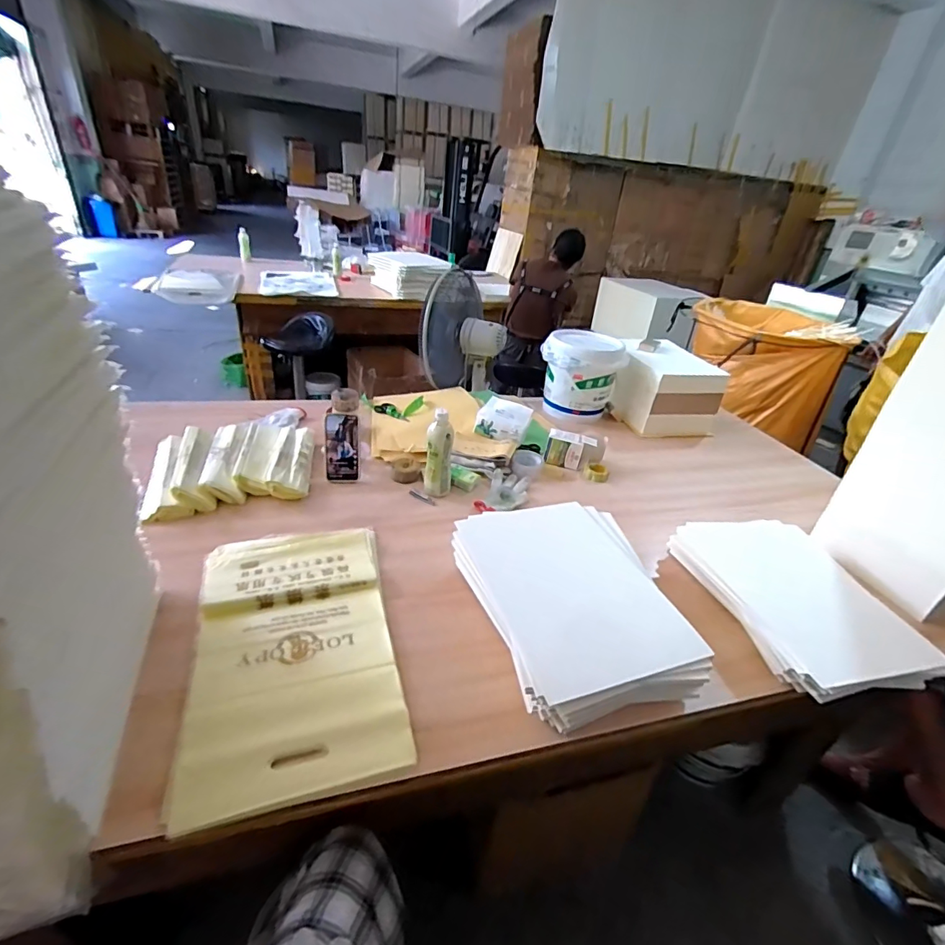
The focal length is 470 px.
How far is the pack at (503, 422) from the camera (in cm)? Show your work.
Edges: (477, 411), (527, 428)
Real span ≈ 15.4 cm
Span in pixels = √((527 - 477)² + (428 - 411)²) = 53 px
Depth = focal length × real span / span in pixels = 470 × 15.4 / 53 = 136.6 cm
